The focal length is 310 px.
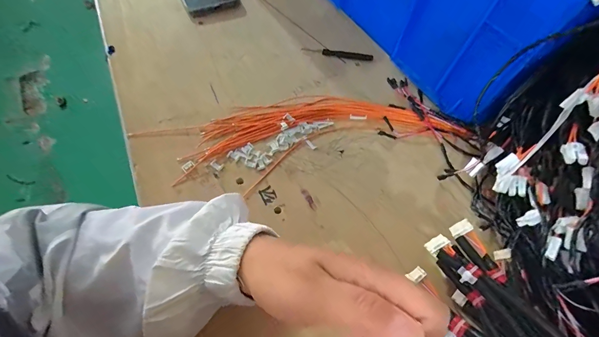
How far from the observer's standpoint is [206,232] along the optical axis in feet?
0.693

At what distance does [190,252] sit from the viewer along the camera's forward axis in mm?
203

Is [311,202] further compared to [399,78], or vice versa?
[399,78]

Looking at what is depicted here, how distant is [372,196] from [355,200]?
2.0cm

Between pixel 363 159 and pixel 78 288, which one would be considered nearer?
pixel 78 288

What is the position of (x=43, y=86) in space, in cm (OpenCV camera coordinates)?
(-107.6, -34.4, 130.1)

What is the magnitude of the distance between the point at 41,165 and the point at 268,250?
1378 mm

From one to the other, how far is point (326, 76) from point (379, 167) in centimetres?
14.4

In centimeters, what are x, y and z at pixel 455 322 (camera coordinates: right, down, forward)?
(12.2, 12.1, 24.3)

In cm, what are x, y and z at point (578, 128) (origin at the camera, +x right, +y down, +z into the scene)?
(23.6, -3.4, 26.2)

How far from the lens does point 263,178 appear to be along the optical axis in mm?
333

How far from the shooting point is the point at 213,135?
0.348 meters

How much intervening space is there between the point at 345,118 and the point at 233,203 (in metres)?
0.198

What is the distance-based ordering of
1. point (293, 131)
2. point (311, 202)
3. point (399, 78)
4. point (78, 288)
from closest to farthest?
point (78, 288) → point (311, 202) → point (293, 131) → point (399, 78)

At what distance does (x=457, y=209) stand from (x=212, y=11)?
1.341 feet

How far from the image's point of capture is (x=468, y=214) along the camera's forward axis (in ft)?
1.080

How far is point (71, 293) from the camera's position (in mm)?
224

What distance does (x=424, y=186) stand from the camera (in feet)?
1.120

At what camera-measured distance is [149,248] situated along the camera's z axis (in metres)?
0.224

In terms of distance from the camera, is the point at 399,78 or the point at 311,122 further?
the point at 399,78

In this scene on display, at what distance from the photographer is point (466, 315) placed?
27.0 cm

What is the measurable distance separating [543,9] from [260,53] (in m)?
0.304

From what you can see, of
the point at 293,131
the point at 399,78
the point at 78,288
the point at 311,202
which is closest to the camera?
the point at 78,288
